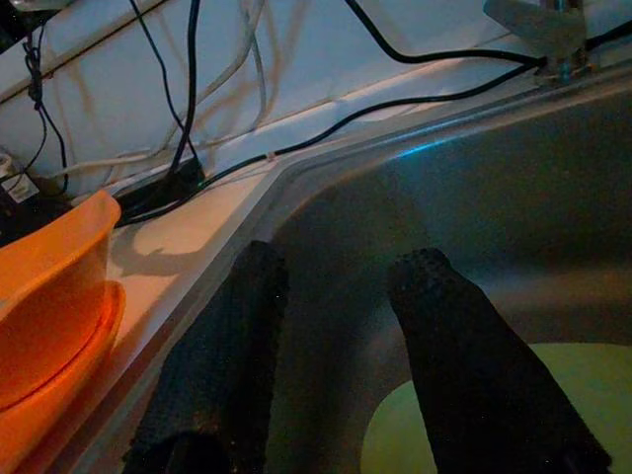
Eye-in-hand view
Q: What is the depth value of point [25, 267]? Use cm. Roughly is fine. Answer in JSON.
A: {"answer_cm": 29}
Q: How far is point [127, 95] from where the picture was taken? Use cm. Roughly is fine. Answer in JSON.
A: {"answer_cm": 47}
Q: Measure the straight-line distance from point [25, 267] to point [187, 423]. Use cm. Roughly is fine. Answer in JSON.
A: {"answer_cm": 31}
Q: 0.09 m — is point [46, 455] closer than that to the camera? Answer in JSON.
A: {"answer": false}
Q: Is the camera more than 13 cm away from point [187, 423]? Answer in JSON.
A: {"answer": false}
